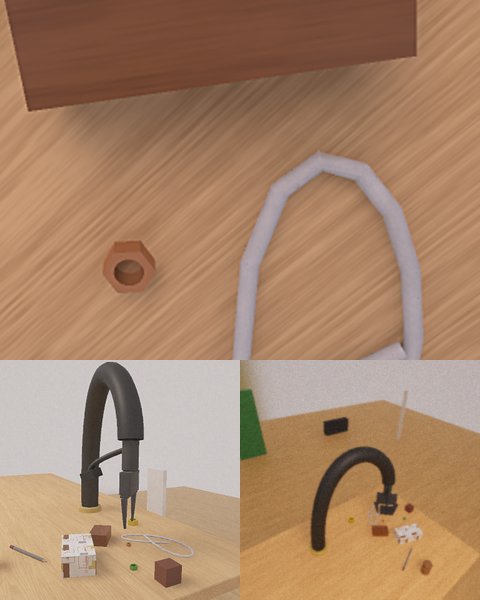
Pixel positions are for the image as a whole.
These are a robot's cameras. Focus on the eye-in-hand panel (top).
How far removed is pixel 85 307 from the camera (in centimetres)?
19.8

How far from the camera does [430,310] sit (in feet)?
0.701

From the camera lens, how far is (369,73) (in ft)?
0.598

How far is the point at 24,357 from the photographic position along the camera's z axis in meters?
0.202

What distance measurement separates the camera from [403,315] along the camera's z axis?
20.9 cm

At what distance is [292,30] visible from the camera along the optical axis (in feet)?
0.470

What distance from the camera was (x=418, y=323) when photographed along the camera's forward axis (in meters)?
0.208
